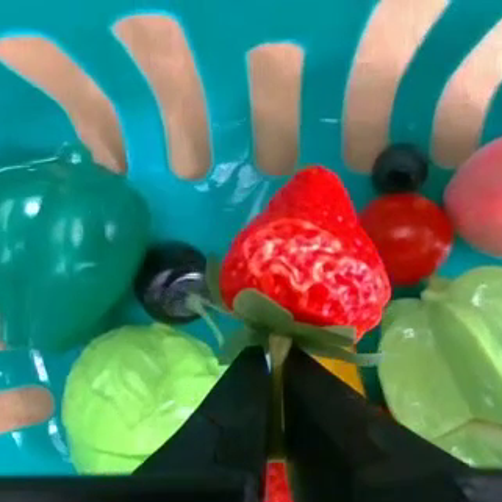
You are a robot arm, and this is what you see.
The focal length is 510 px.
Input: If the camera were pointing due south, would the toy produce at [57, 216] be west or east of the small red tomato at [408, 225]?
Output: east
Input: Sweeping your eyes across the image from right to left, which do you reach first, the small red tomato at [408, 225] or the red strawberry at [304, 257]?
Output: the small red tomato
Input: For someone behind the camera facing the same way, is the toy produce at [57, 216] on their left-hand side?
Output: yes
